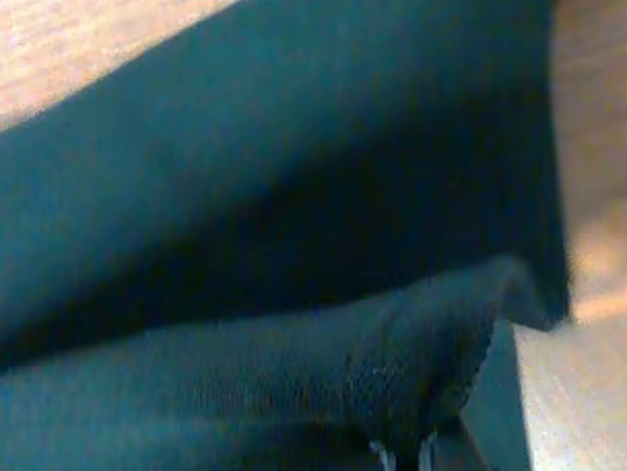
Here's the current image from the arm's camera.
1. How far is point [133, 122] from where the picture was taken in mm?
262 millimetres
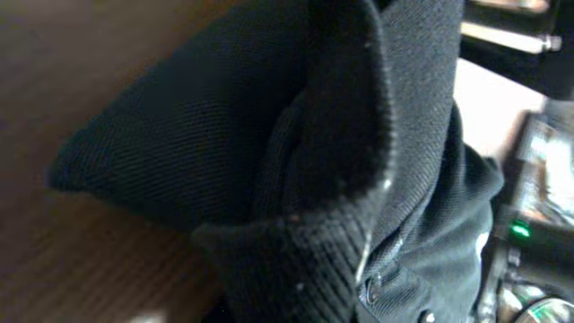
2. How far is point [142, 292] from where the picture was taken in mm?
89 millimetres
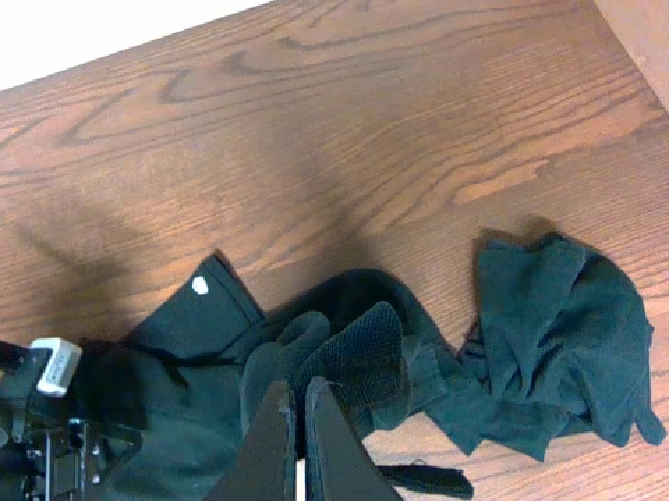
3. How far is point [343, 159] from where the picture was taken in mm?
533 millimetres
